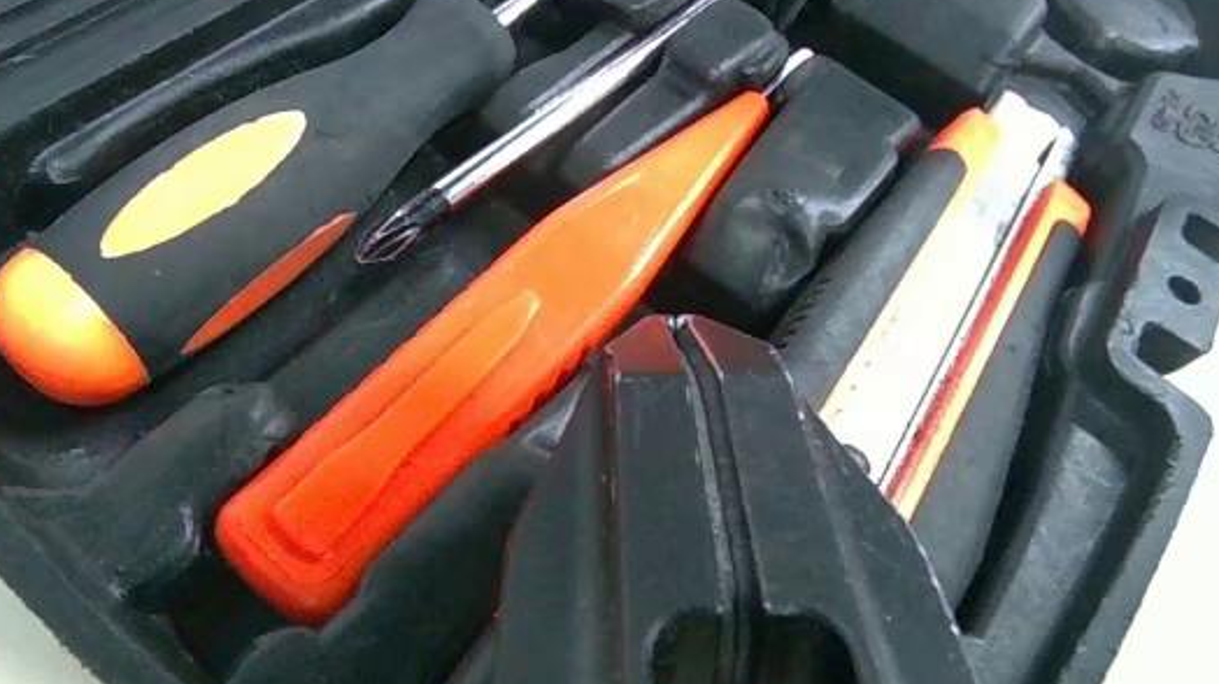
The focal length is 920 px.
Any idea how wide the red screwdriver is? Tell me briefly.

About 1.7 cm.

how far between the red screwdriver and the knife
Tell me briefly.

That's roughly 6.5 cm.

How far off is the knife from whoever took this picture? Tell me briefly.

About 12.7 cm.

